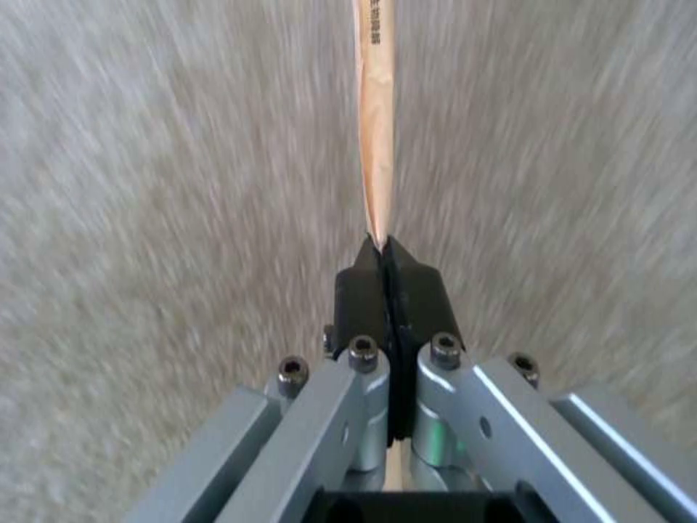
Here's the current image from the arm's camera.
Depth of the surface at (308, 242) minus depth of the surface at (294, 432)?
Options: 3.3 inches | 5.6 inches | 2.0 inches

3.3 inches

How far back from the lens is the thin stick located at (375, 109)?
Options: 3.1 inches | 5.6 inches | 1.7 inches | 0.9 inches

5.6 inches

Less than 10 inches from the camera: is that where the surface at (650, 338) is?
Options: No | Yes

Yes

